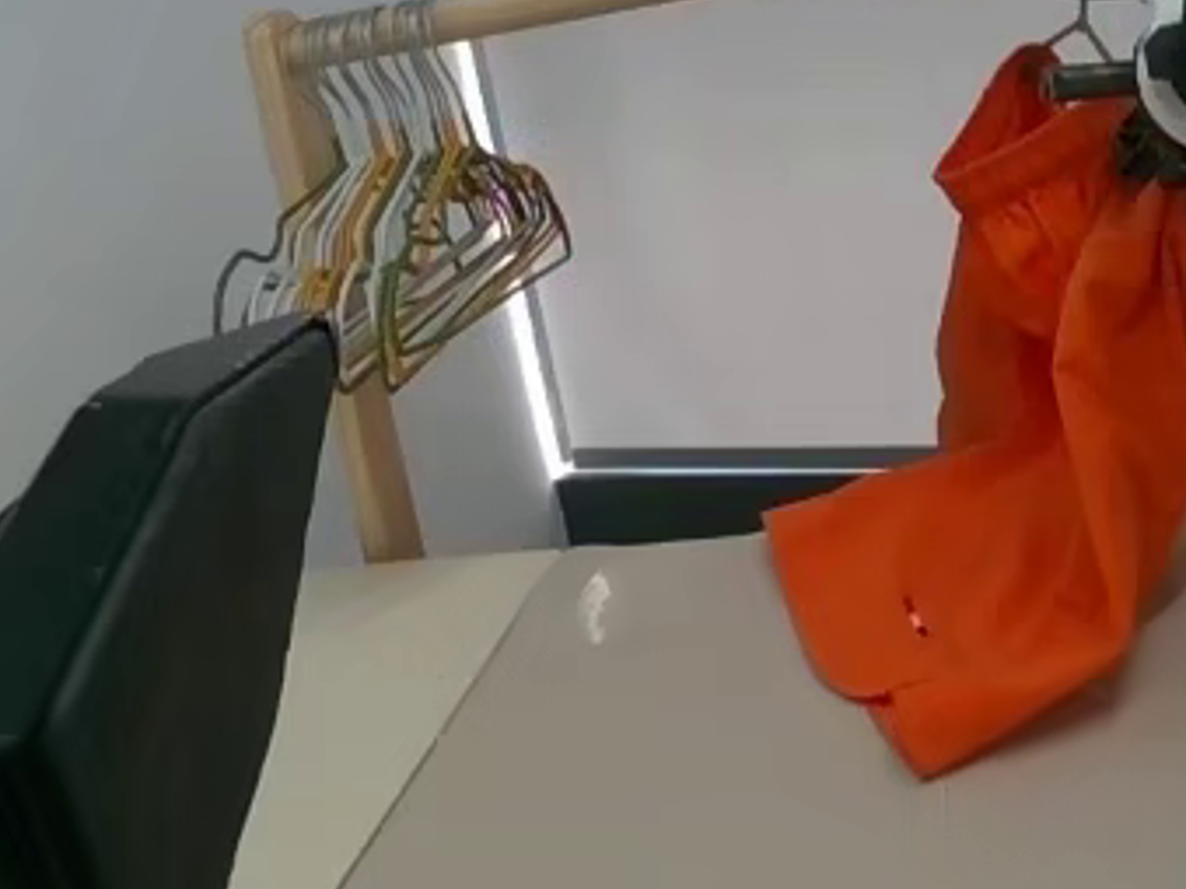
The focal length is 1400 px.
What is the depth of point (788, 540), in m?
0.734
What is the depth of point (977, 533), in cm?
68.4
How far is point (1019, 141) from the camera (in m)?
0.611
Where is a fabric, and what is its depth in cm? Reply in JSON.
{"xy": [977, 582], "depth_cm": 64.6}
